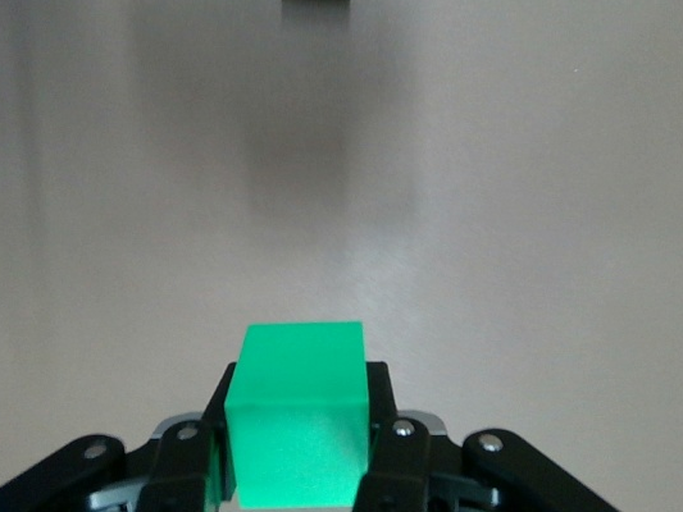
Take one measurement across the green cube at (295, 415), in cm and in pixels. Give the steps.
Actual size: about 3.4 cm
Opposite edges: (226, 417), (368, 413)
Apparent size = sqrt((368 - 226)^2 + (417 - 413)^2) = 142 px
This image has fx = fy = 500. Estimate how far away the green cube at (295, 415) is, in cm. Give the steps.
Distance from the camera = focal length * actual size / apparent size = 500 * 3.4 / 142 = 12.0 cm
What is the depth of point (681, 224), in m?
0.26
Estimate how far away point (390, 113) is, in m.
0.26
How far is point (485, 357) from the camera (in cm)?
27.4
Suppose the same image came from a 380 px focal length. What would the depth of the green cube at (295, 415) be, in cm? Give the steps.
Distance from the camera = focal length * actual size / apparent size = 380 * 3.4 / 142 = 9.1 cm
